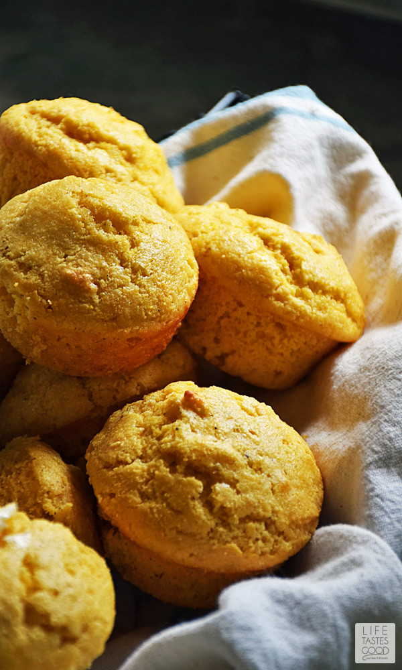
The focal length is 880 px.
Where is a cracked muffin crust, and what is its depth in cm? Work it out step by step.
Location: (201, 488)
Edge pixels: (88, 474), (319, 502)
Size in pixels = sqrt((319 - 88)^2 + (502 - 474)^2) = 233 px
Real size: about 7.0 cm
Distance from the camera = focal length * real size / size in pixels = 880 * 7.0 / 233 = 26.4 cm
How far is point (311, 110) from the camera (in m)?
0.384
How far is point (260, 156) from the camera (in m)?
0.378
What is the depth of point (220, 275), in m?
0.303
